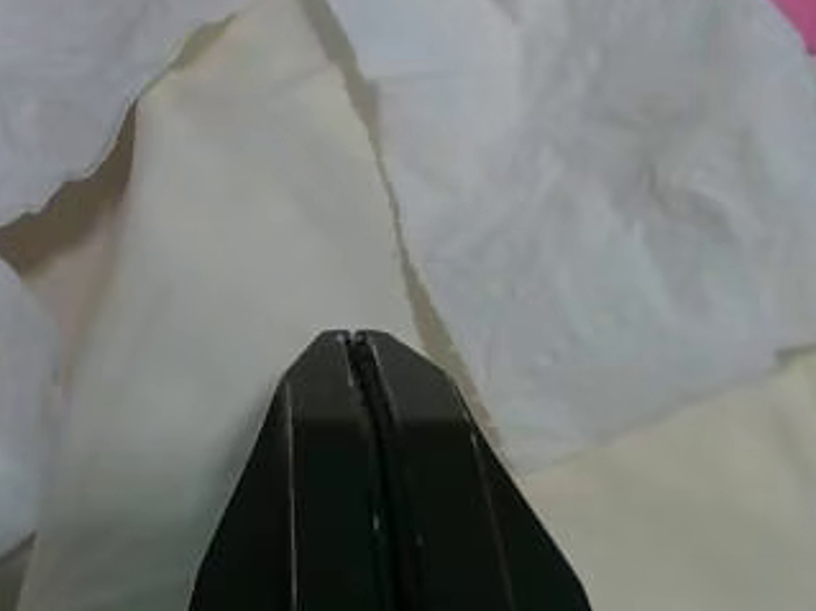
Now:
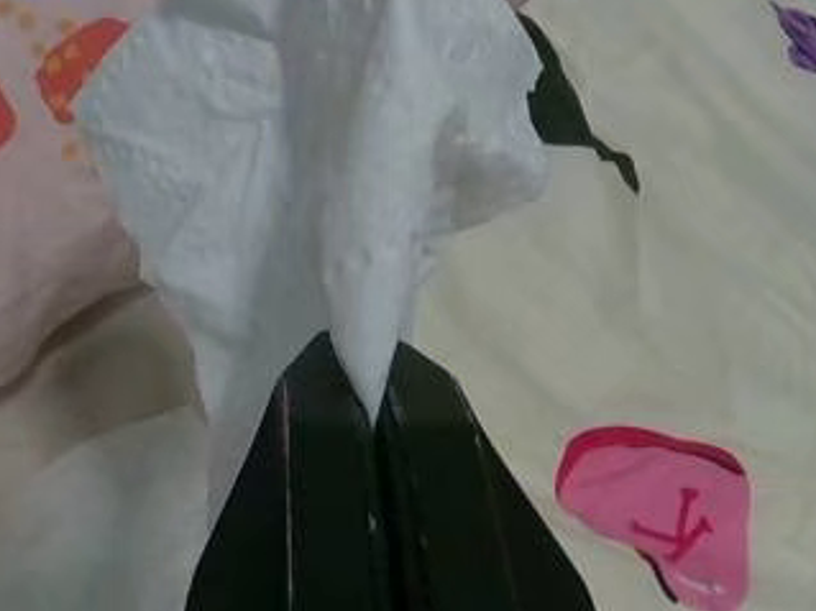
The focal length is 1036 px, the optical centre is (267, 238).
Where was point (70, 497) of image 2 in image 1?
out of view
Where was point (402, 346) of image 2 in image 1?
on the gripper
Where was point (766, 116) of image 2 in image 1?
out of view
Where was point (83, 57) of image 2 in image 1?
out of view
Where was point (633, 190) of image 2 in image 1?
out of view
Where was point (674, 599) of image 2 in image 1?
out of view
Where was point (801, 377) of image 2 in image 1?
out of view
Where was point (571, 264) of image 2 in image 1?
out of view
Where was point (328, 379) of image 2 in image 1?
on the gripper
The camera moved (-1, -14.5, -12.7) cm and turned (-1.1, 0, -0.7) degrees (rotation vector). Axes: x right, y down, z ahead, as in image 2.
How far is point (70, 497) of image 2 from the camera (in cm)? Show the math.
Match in image 1: out of view, so can't triangulate
Estimated depth ~ 34.2 cm
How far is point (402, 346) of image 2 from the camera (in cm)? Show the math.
Match in image 1: it moves with the camera, so can't triangulate
Estimated depth ~ 9.9 cm
